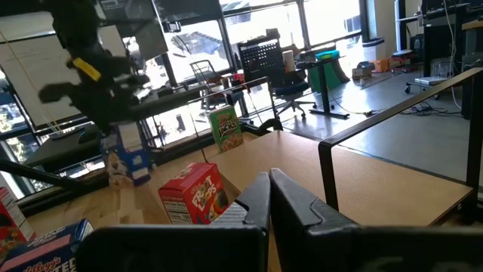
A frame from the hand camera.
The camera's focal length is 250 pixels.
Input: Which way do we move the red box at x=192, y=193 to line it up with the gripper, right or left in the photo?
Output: right
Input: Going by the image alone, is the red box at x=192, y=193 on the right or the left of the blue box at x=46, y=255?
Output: right
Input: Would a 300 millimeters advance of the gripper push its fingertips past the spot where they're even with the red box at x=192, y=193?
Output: yes
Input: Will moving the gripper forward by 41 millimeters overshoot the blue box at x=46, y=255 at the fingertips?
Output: no
